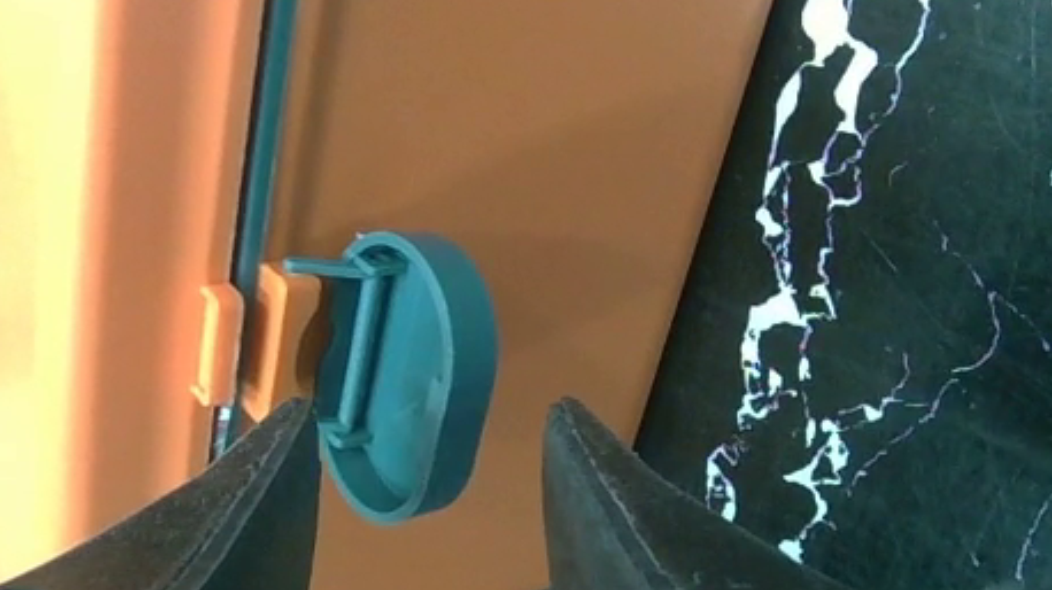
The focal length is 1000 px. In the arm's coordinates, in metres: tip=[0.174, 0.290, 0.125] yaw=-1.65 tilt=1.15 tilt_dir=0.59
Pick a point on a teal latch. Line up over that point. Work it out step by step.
Teal latch: pixel (405, 375)
Where the gripper would land: (440, 413)
Gap right in the picture ≈ -0.014 m
Gap up in the picture ≈ 0.004 m
Picture right, in the arm's axes = (cos(yaw), sin(yaw)) = (cos(-1.65), sin(-1.65)) = (-0.079, -0.997)
Picture up, in the arm's axes = (-sin(yaw), cos(yaw)) = (0.997, -0.079)
Move = gap right × picture right + gap up × picture up = -0.014 × (-0.079, -0.997) + 0.004 × (0.997, -0.079) = (0.005, 0.014) m
New position = tip + move = (0.174, 0.290) + (0.005, 0.014) = (0.179, 0.304) m
Length of the move = √(0.005² + 0.014²) = 0.015 m
Lined up before moving (within 0.02 m)? 0.015 < 0.02, so yes
